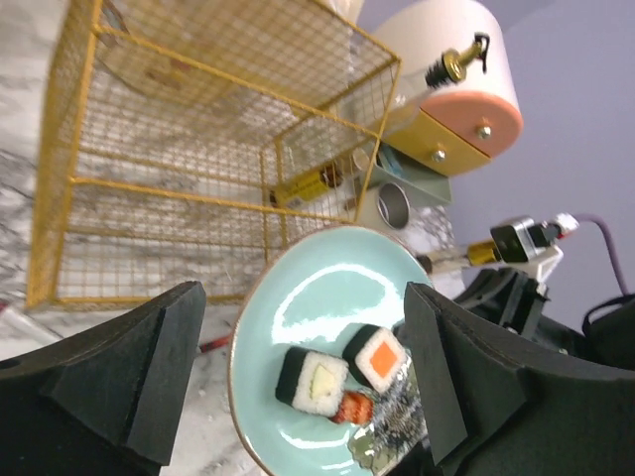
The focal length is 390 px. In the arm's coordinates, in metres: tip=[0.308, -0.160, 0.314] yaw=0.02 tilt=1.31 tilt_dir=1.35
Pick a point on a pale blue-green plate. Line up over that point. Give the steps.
Pale blue-green plate: at (340, 280)
Spot straight below the gripper: (99, 345)
Gap right in the picture ≈ 0.120 m
Gap up in the picture ≈ 0.045 m
Picture right, in the arm's axes = (cos(yaw), sin(yaw)) = (cos(0.02), sin(0.02)) = (1.000, 0.020)
Picture up, in the arm's axes = (-sin(yaw), cos(yaw)) = (-0.020, 1.000)
Move = gap right × picture right + gap up × picture up = 0.120 × (1.000, 0.020) + 0.045 × (-0.020, 1.000) = (0.119, 0.047) m
Goal = tip + move = (0.308, -0.160) + (0.119, 0.047) = (0.427, -0.113) m
Distance to move = √(0.119² + 0.047²) = 0.128 m
Lined up before the move (within 0.02 m)? 0.128 ≥ 0.02, so no
